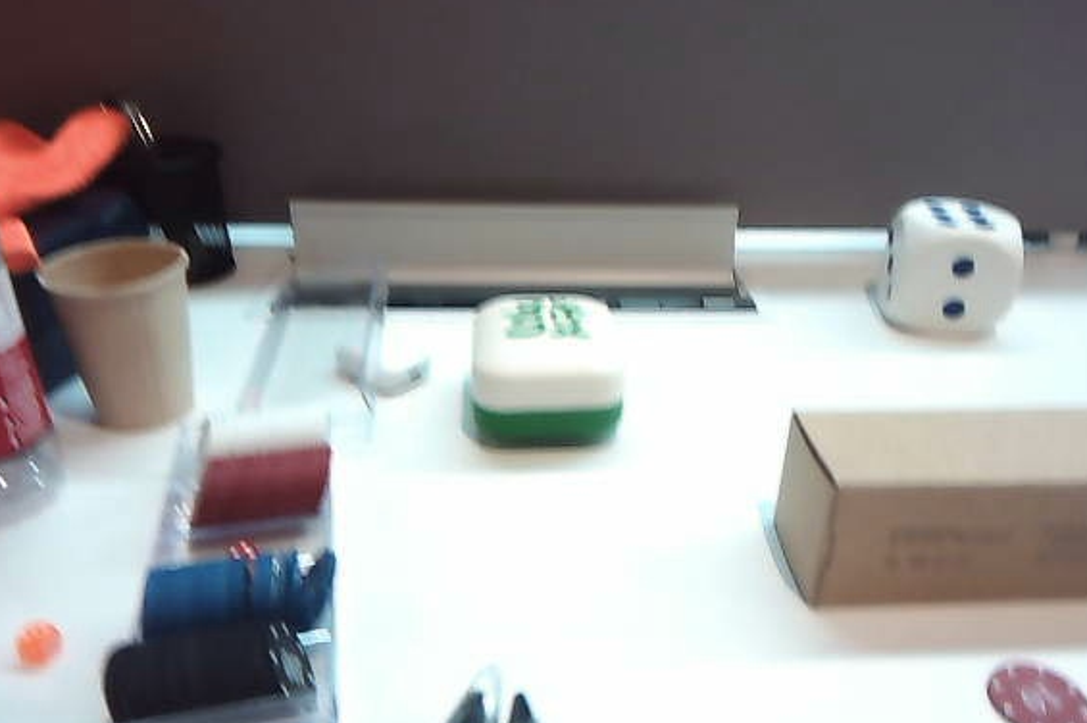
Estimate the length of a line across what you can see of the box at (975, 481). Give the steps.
True span ≈ 8.7 cm
Opposite edges: (974, 409), (977, 600)
Span in the image = √((977 − 974)² + (600 − 409)²) = 191 px
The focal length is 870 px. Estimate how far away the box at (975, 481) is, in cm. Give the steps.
Distance from the camera = focal length × true span ÷ span in the image = 870 × 8.7 ÷ 191 = 39.6 cm
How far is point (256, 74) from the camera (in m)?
0.684
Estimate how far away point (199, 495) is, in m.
0.404
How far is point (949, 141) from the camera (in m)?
0.744
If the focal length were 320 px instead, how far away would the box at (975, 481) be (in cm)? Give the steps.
Distance from the camera = focal length × true span ÷ span in the image = 320 × 8.7 ÷ 191 = 14.6 cm
